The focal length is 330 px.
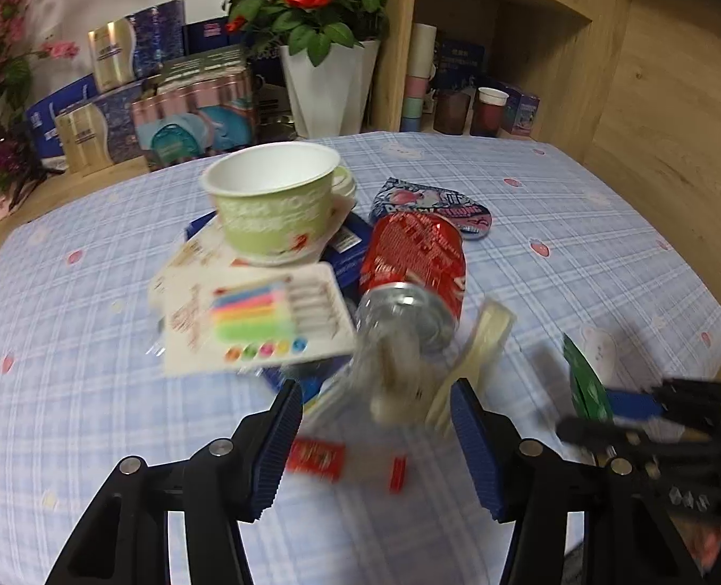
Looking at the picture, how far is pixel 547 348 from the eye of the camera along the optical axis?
24.1 cm

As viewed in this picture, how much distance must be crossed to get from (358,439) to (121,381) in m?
0.189

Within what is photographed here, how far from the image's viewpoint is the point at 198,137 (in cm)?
43.9

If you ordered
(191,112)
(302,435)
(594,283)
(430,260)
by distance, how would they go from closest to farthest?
(302,435), (430,260), (594,283), (191,112)

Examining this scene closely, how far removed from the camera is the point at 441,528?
152 millimetres

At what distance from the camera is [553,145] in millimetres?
619

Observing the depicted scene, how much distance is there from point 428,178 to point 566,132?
1.580 ft

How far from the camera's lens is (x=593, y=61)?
44.2 cm

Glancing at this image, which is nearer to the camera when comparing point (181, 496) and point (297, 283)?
point (181, 496)

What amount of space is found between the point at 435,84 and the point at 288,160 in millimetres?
718

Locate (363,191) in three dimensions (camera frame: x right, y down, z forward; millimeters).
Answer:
(4, -122, 383)

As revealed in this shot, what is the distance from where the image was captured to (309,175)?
205 millimetres

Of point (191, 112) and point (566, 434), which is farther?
point (191, 112)

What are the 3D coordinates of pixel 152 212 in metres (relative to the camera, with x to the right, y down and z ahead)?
(-0.267, -0.103, 0.350)

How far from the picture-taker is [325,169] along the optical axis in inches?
7.69

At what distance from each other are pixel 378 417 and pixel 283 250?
0.382 ft

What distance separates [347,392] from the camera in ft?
0.638

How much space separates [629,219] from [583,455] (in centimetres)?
46.8

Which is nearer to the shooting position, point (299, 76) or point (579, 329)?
point (579, 329)

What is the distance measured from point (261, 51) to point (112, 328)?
1.425 feet

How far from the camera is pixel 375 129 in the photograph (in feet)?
1.863

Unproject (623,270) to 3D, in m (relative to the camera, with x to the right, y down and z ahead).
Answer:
(0.339, -0.031, 0.321)

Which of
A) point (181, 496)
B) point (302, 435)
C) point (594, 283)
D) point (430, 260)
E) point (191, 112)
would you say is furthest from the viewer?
point (191, 112)
